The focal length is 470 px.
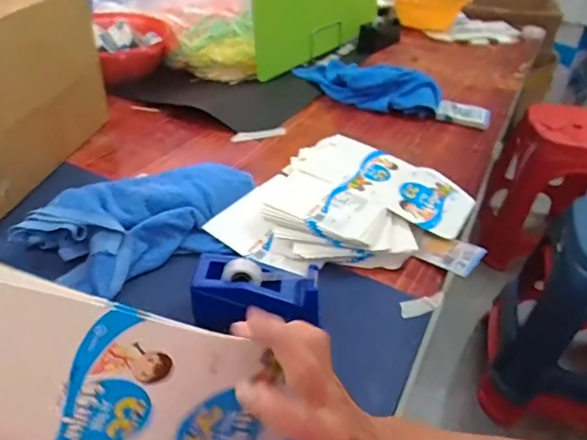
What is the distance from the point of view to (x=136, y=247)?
638 mm

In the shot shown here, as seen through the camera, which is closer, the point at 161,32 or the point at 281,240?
the point at 281,240

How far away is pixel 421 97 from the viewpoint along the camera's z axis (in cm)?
105.0

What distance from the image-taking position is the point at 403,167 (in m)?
0.796

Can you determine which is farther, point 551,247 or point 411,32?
point 411,32

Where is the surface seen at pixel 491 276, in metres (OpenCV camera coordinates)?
(0.644, 0.183, 1.536)

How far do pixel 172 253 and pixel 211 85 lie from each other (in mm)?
680

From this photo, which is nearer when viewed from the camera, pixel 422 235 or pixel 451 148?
pixel 422 235

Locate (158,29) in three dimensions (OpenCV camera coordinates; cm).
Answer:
(-34.9, -49.3, 122.3)

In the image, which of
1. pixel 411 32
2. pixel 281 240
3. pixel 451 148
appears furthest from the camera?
pixel 411 32

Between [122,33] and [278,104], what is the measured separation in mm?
394

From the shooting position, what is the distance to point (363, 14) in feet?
4.935

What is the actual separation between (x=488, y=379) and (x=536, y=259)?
30.9 cm

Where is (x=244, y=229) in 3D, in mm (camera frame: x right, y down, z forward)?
(-73, 14, 694)

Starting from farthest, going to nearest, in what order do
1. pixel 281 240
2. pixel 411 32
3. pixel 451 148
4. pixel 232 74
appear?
pixel 411 32, pixel 232 74, pixel 451 148, pixel 281 240

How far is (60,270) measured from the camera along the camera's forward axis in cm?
66.0

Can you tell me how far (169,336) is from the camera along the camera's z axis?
29.0 cm

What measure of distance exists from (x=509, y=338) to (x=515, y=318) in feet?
0.213

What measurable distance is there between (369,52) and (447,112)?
605 mm

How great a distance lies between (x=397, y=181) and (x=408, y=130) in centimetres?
29.6

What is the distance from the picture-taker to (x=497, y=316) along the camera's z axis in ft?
3.995

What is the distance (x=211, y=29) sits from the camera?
1.192 meters

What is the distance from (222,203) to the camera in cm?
71.6
